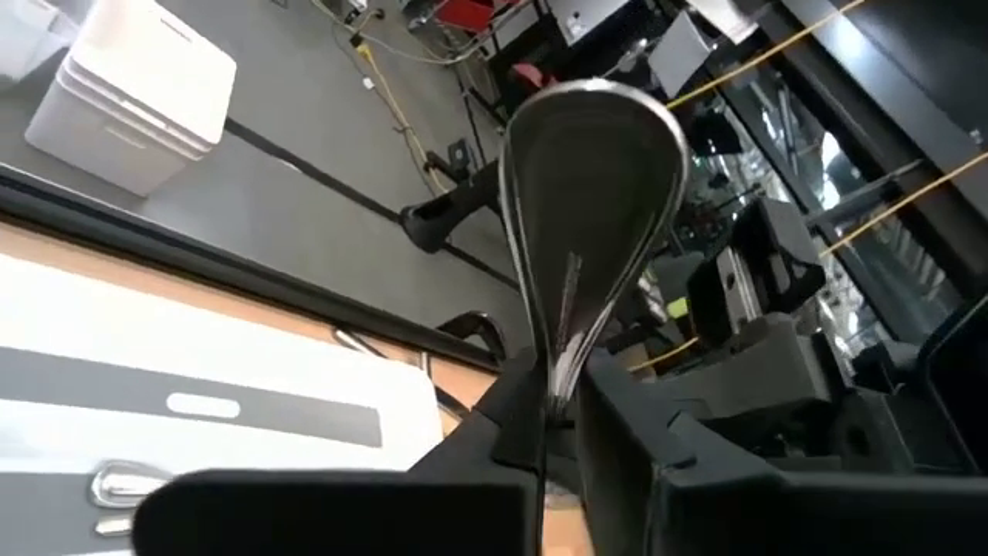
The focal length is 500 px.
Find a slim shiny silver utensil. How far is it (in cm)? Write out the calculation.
Pixel: (595, 149)
Endpoints: (501, 195), (637, 274)
Size in pixels = sqrt((637 - 501)^2 + (274 - 195)^2) = 157 px
True size: about 3.0 cm
Depth = focal length * true size / size in pixels = 500 * 3.0 / 157 = 9.6 cm
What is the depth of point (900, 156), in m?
3.014
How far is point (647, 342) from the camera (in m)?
2.349
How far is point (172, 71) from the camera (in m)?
1.225
